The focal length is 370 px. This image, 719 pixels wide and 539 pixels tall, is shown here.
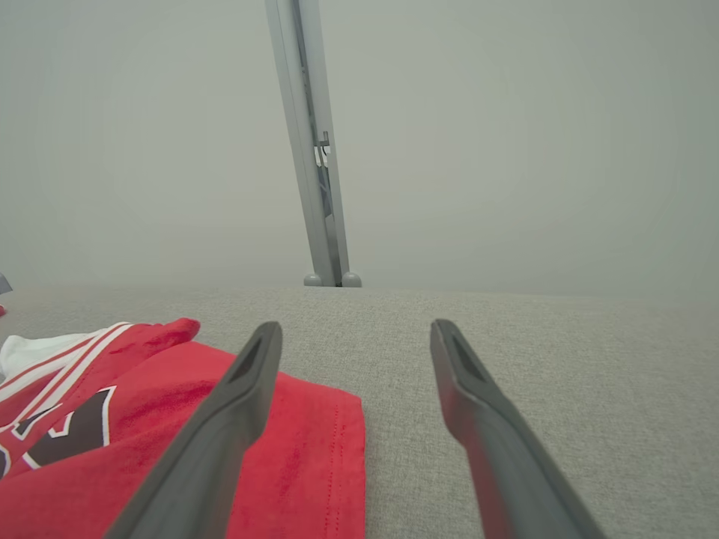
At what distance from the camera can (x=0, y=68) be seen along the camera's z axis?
0.710 metres

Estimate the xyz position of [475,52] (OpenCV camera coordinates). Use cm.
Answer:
(16.1, -30.2, 53.7)

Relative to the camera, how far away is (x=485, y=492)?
65 millimetres

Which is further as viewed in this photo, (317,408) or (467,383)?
(317,408)

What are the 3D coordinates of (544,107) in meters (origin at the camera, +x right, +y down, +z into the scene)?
(0.262, -0.229, 0.544)

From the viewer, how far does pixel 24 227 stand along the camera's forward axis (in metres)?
0.893

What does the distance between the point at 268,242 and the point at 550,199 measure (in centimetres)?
51.0

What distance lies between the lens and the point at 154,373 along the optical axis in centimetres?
20.3

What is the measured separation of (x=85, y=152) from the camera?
751mm

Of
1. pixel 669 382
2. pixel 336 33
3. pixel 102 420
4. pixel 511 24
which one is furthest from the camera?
pixel 336 33

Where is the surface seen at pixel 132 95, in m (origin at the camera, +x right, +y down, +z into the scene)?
(-0.410, -0.315, 0.676)

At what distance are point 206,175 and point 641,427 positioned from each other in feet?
2.405

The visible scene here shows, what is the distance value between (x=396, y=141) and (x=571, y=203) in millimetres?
290

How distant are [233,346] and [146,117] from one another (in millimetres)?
585

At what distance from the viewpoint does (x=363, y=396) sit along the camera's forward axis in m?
0.245

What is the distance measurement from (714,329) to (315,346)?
0.329m

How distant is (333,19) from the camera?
0.566m

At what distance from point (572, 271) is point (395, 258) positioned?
0.303 meters

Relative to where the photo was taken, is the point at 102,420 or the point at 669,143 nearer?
the point at 102,420

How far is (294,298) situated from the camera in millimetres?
405

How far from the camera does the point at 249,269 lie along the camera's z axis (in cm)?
78.8

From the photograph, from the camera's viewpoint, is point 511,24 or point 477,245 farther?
point 477,245

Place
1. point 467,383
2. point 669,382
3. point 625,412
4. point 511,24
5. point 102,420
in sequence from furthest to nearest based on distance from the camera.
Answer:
point 511,24, point 669,382, point 625,412, point 102,420, point 467,383
